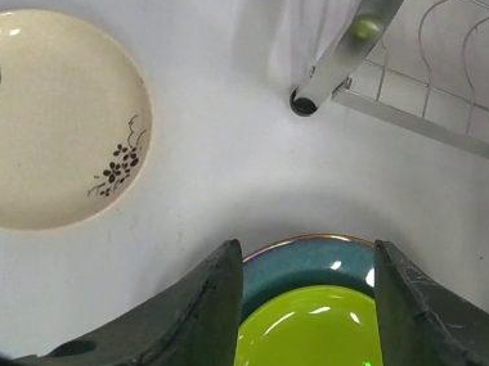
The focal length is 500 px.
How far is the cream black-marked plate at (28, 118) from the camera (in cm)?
34.0
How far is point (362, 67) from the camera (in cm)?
41.5
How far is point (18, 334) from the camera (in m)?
0.33
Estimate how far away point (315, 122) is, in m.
0.40
